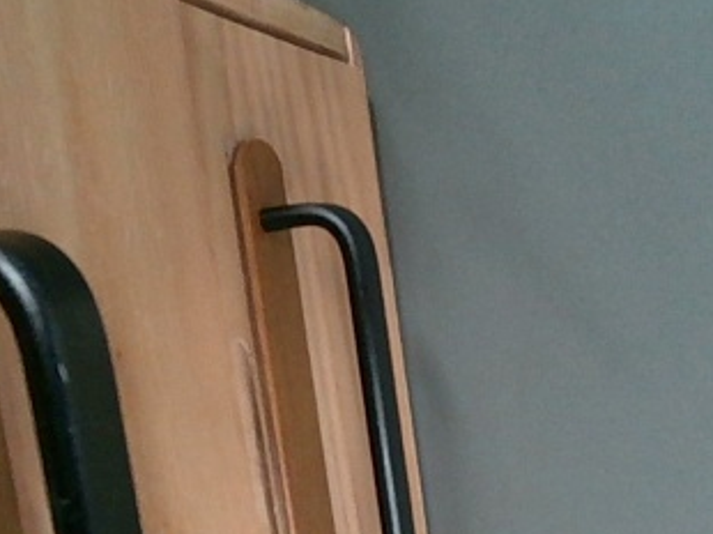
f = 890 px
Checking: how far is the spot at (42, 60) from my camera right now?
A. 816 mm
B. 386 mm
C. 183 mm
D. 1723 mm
C.
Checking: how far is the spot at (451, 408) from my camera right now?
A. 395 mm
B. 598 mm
A.
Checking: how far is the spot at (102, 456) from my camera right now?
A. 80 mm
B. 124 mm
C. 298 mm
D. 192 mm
B.
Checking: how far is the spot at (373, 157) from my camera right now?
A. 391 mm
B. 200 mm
A.
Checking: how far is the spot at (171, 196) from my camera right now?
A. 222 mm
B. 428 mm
A.
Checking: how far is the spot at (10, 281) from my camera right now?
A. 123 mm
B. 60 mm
A.
